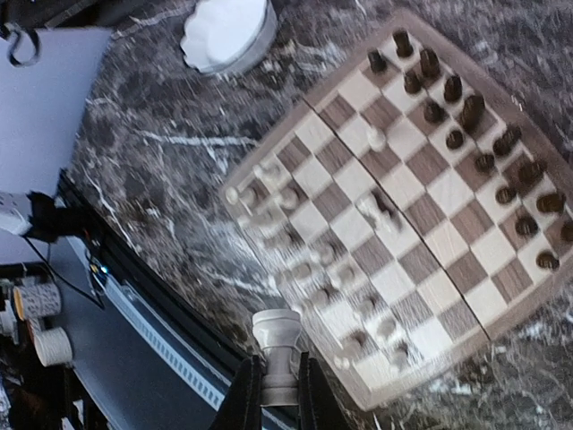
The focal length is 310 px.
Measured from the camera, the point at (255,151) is 320 millimeters away.
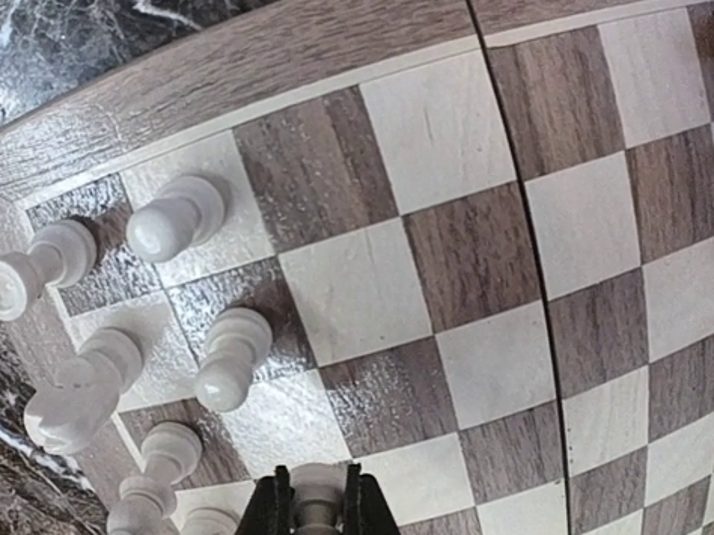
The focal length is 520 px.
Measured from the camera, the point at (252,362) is 112 millimeters away.
